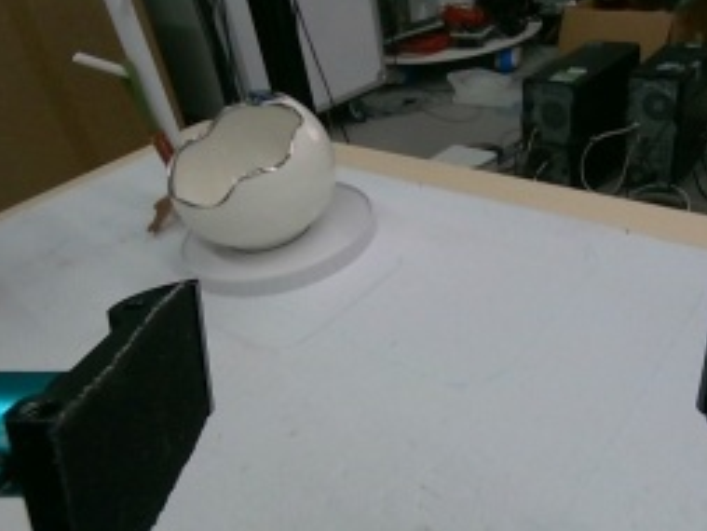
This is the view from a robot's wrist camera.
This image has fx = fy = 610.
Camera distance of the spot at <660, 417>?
Roughly 291 mm

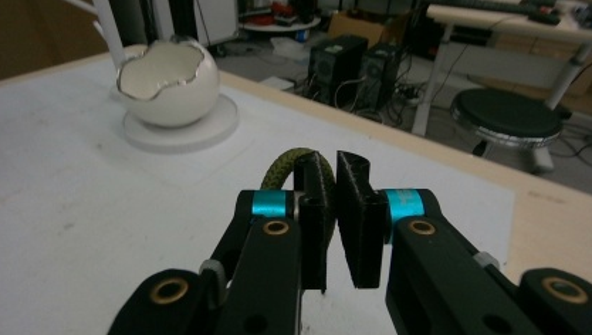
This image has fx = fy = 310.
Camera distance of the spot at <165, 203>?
Roughly 334 mm

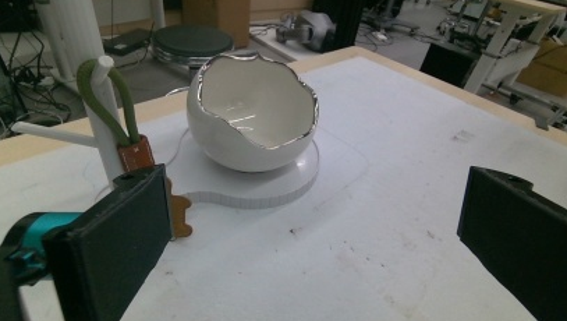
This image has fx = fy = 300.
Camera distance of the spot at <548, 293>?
Roughly 65 mm

